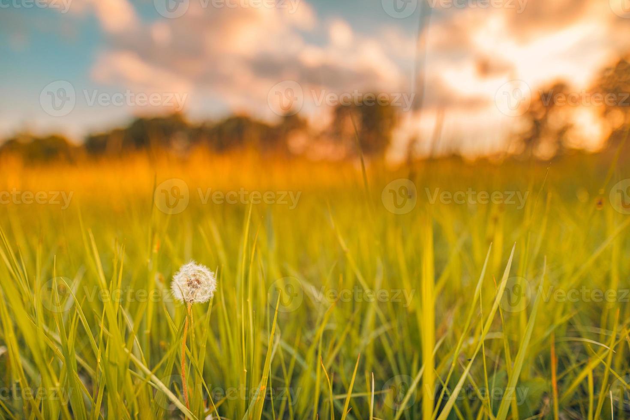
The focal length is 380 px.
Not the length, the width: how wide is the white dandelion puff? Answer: about 0.041 m
